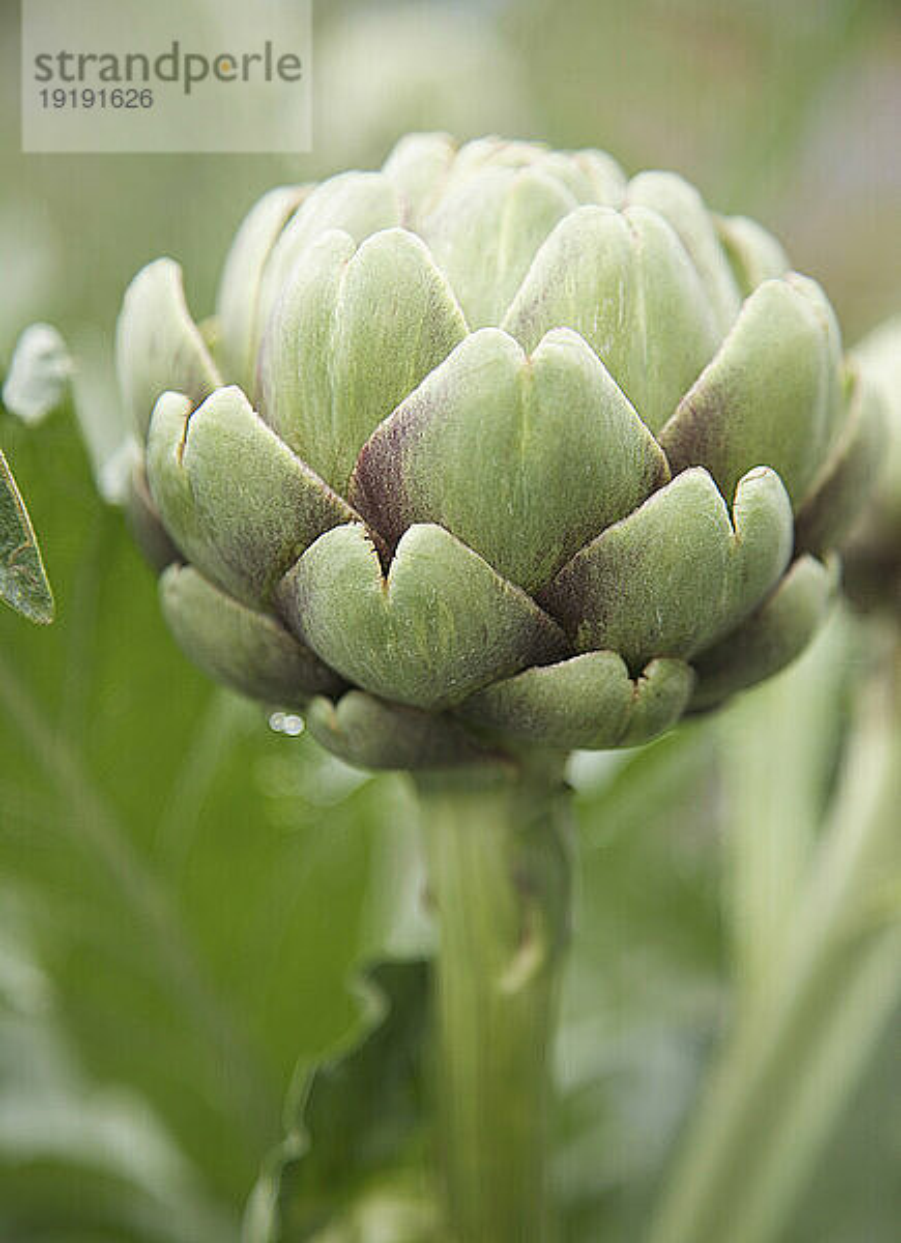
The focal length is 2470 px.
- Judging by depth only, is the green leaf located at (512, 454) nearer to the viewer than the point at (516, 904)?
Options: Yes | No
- Yes
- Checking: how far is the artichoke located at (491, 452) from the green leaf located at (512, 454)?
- 0.1 inches.
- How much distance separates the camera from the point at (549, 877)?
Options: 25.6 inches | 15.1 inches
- 15.1 inches
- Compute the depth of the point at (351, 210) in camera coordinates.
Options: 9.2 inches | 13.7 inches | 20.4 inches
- 13.7 inches
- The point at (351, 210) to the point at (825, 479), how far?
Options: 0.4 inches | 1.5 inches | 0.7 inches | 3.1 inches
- 3.1 inches
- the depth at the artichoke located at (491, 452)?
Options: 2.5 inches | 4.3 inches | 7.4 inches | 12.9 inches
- 12.9 inches
